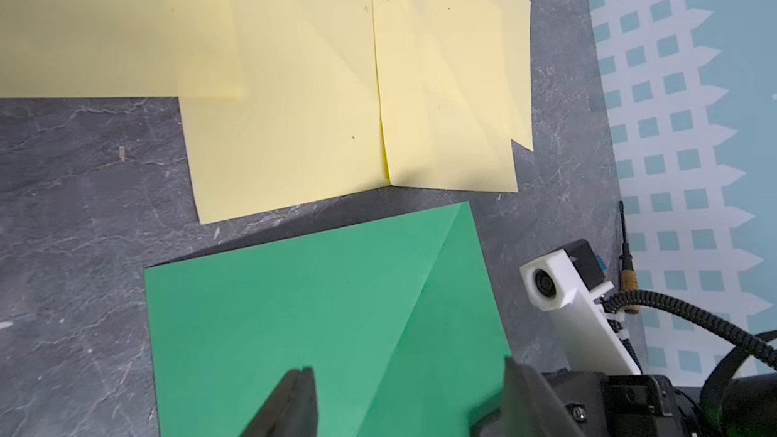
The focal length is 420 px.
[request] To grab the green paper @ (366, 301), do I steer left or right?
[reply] left
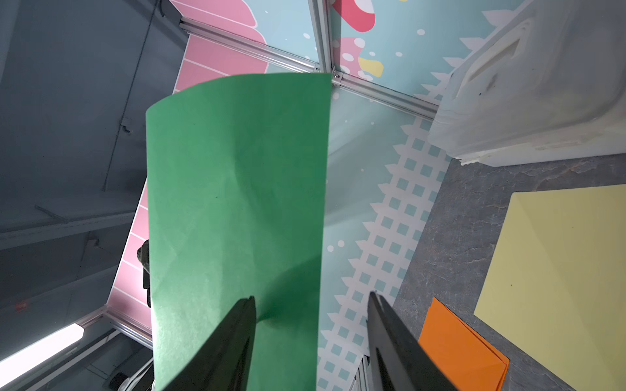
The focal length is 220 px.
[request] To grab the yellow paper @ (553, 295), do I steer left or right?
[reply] right
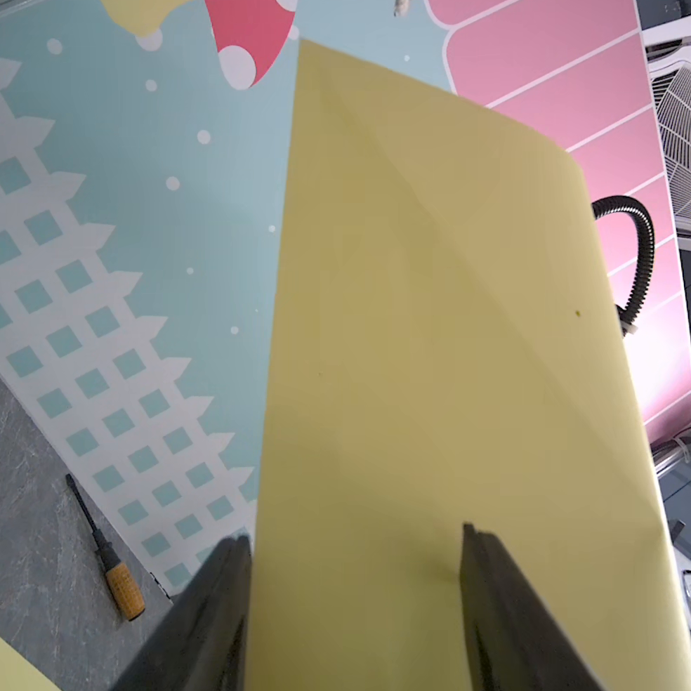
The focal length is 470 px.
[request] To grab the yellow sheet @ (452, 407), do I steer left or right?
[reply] right
